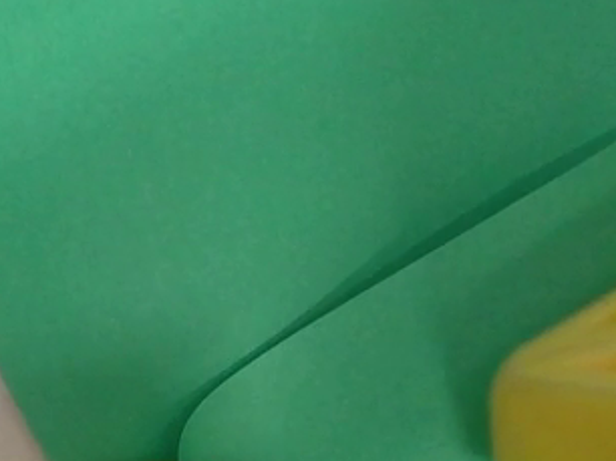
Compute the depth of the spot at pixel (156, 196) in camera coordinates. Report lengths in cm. 8.9 cm
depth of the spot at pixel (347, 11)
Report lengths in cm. 9.6 cm
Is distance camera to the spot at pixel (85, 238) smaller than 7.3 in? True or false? true
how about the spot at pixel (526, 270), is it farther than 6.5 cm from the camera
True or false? true
